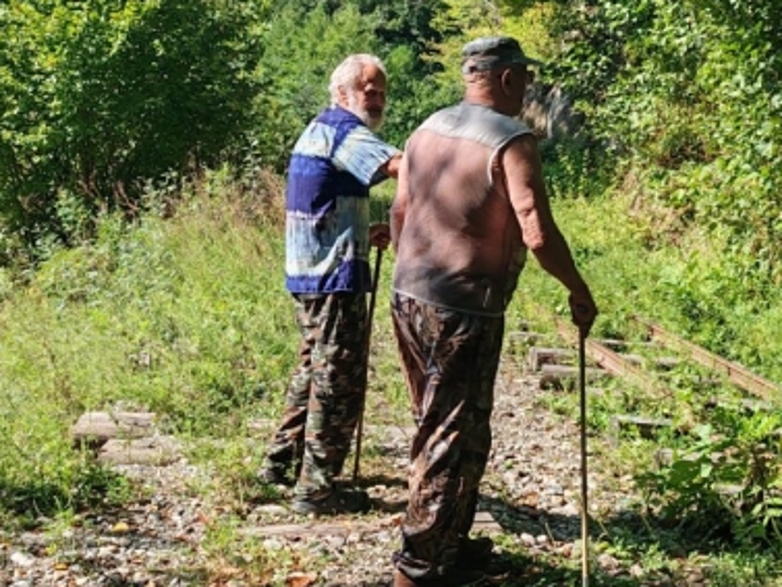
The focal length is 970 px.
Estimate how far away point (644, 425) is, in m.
5.97
